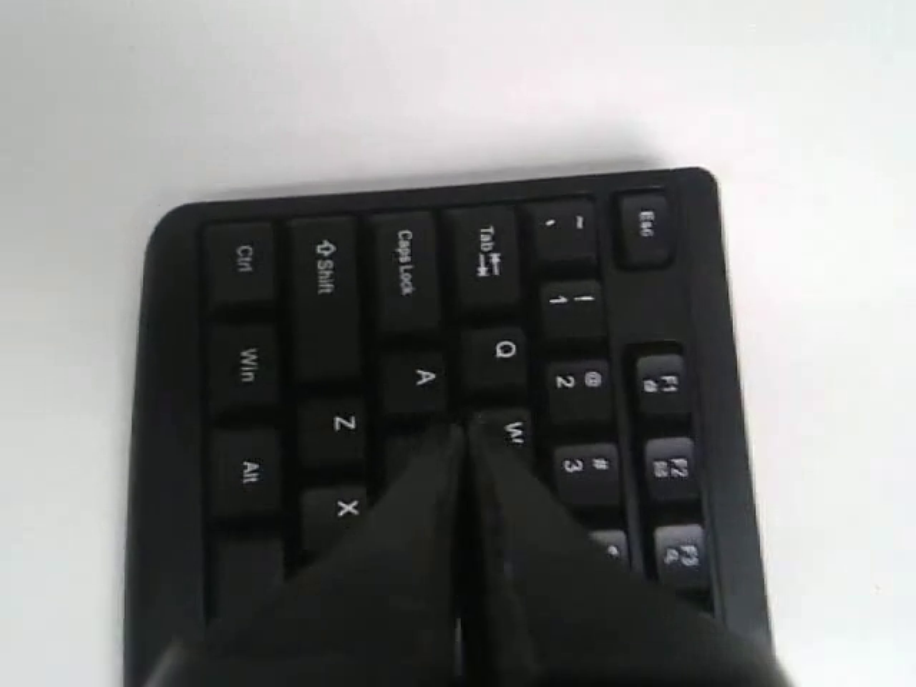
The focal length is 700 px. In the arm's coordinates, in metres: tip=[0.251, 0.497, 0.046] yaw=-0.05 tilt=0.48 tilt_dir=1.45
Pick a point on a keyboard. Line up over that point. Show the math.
Keyboard: at (551, 311)
Where the gripper would land: (449, 476)
Gap right in the image ≈ 0.022 m
Gap up in the image ≈ 0.040 m
Image right, in the arm's axes = (cos(yaw), sin(yaw)) = (cos(-0.05), sin(-0.05)) = (0.999, -0.050)
Image up, in the arm's axes = (-sin(yaw), cos(yaw)) = (0.050, 0.999)
Move = gap right × image right + gap up × image up = 0.022 × (0.999, -0.050) + 0.040 × (0.050, 0.999) = (0.024, 0.039) m
New position = tip + move = (0.251, 0.497) + (0.024, 0.039) = (0.275, 0.536) m
Length of the move = √(0.024² + 0.039²) = 0.046 m
Lined up before the move (within 0.02 m)? 0.046 ≥ 0.02, so no
